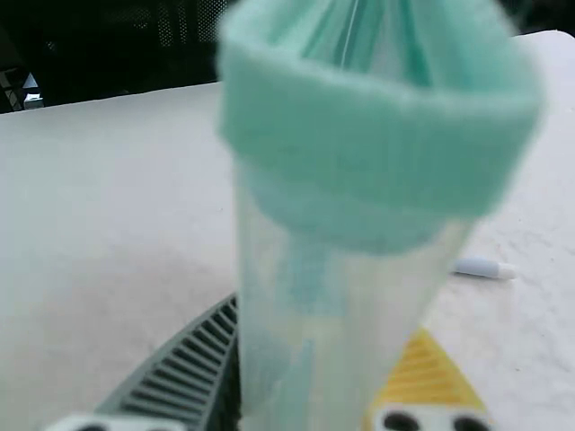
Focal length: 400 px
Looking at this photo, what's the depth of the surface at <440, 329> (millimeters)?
Roughly 252mm
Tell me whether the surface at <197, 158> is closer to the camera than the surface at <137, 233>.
Nope
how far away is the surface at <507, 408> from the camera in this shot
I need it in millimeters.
Roughly 220mm
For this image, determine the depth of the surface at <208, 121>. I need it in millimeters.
Roughly 407mm
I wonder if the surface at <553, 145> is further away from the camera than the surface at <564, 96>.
Nope
